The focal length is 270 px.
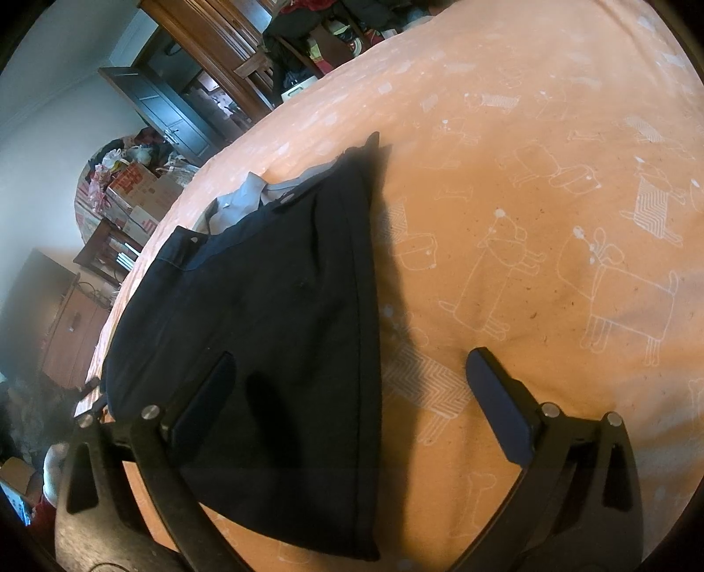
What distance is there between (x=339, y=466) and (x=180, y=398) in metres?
0.064

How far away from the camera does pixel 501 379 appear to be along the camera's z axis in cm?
7.5

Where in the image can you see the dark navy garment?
(272, 316)

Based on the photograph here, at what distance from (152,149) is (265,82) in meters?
1.120

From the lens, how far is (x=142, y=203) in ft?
4.681

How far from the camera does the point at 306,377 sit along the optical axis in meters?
0.124

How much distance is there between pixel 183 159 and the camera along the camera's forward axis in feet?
6.107

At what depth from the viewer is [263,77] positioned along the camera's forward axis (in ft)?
4.772

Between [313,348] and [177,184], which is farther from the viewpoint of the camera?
[177,184]

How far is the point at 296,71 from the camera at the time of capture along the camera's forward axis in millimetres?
1193

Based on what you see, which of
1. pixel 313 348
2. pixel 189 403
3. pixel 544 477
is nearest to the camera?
pixel 544 477

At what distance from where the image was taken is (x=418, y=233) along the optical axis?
5.87 inches

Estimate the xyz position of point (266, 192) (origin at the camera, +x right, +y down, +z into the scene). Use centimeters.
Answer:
(-10.8, -12.1, 32.8)

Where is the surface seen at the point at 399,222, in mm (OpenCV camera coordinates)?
(30, -39, 162)

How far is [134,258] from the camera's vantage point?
146.2 cm

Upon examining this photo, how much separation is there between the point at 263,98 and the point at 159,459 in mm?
2169

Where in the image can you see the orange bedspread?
(550, 175)

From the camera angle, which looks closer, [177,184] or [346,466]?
[346,466]

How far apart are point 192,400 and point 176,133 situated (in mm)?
2706
